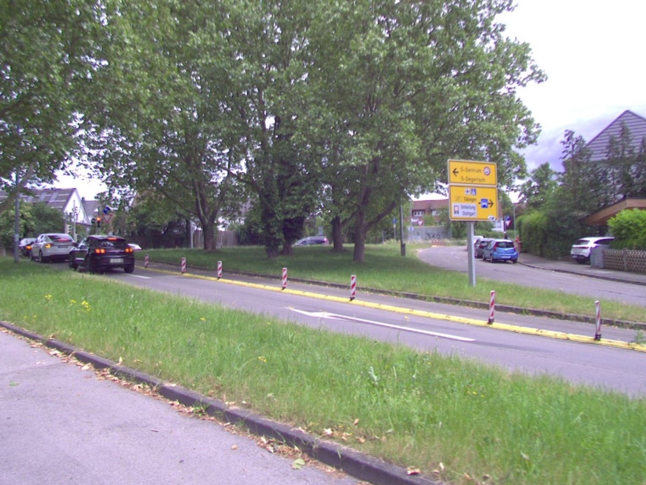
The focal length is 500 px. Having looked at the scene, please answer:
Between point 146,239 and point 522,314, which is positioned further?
point 146,239

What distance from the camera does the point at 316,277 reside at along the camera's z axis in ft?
61.9

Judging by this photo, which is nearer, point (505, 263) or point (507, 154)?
point (507, 154)

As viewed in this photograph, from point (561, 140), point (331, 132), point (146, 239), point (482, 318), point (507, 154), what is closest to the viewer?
point (482, 318)

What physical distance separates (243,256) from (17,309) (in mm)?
24932

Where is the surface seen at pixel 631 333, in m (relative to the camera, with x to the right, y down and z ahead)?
(5.89, 1.69, 10.01)

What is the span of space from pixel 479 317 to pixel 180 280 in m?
11.5

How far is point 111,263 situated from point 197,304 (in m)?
12.2

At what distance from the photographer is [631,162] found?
34100mm

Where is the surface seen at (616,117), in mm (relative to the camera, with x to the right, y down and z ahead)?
(22254, -9272, 39330)

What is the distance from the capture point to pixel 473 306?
1350 cm

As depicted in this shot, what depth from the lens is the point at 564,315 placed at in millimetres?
11946

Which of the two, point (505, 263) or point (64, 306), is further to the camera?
point (505, 263)

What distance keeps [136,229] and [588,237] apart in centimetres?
5496

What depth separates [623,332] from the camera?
33.2 ft

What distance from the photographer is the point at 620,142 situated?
34.0m

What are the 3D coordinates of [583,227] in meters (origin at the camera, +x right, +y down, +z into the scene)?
(17.36, -1.01, 34.62)

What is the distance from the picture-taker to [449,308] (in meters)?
13.1

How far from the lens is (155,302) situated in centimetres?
1045

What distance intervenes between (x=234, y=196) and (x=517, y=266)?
22175mm

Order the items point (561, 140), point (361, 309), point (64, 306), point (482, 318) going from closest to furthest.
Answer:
point (64, 306) → point (482, 318) → point (361, 309) → point (561, 140)

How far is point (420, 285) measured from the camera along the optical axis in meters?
15.8

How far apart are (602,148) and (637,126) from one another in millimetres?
2794
